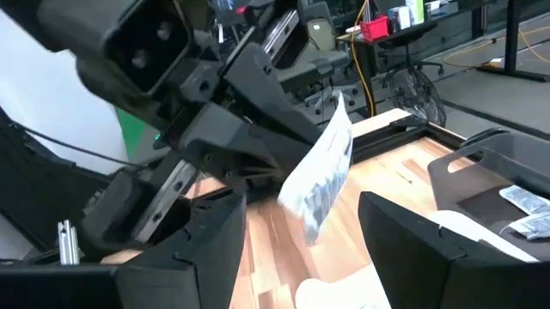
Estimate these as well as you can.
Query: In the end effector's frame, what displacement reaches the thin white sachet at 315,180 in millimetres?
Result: right by 4 mm; up by 7 mm; forward by 5 mm
